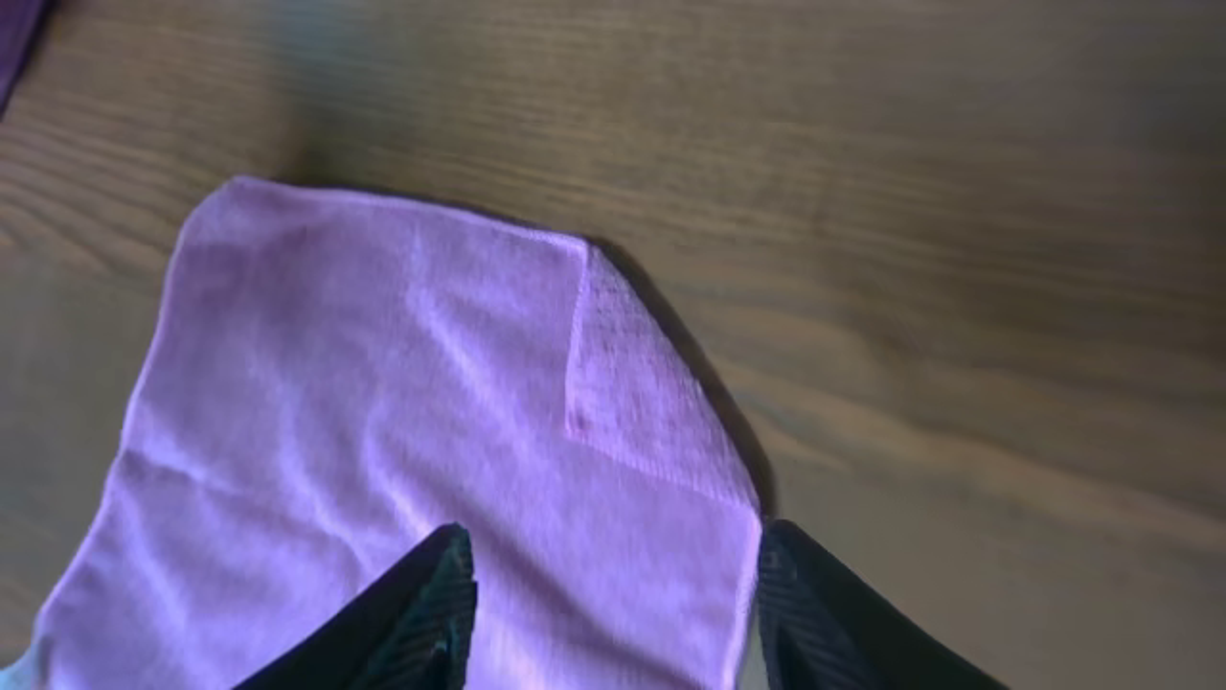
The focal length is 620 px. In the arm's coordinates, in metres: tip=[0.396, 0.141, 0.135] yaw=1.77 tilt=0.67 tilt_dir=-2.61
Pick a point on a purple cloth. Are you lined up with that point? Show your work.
Purple cloth: at (414, 374)
Going straight down, the gripper lands at: (704, 509)
Offset right in the image ≈ -0.123 m
Offset up in the image ≈ 0.054 m
Image right, in the arm's axes = (cos(yaw), sin(yaw)) = (cos(1.77), sin(1.77)) = (-0.198, 0.980)
Image up, in the arm's axes = (-sin(yaw), cos(yaw)) = (-0.980, -0.198)
Move = offset right × image right + offset up × image up = -0.123 × (-0.198, 0.980) + 0.054 × (-0.980, -0.198) = (-0.029, -0.131) m
New position = tip + move = (0.396, 0.141) + (-0.029, -0.131) = (0.367, 0.010) m
Length of the move = √((-0.029)² + (-0.131)²) = 0.134 m
Lined up (within 0.02 m)? 0.134 ≥ 0.02, so no
